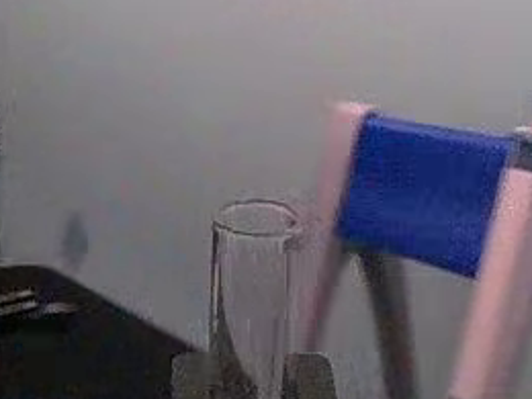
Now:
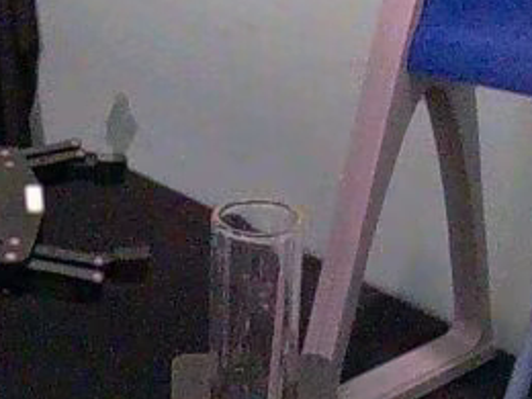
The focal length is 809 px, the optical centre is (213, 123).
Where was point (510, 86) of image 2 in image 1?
[427, 259]
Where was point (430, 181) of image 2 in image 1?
[368, 317]
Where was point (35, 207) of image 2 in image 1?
out of view
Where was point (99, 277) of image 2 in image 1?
out of view
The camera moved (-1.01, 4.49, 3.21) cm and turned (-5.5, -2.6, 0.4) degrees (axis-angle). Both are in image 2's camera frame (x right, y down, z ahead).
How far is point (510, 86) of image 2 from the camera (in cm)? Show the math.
Match in image 1: (427, 259)
Lens distortion: small
Without the rotation = (427, 259) rotated by (5.5, 2.6, -0.4) degrees = (465, 180)
Shift in y = 180 - 86 = 94 px
Pixels from centre = 180 - 123 = 57 px
Depth = (focal length * move down - pixels from centre * move ahead) / shift = (809 * 4.49 - 57 * 3.21) / 94 = (3632.41 - 182.97) / 94 = 3449.44 / 94 = 36.7 cm
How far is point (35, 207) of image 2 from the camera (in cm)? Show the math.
Match in image 1: out of view, so can't triangulate
Estimated depth ~ 40.9 cm
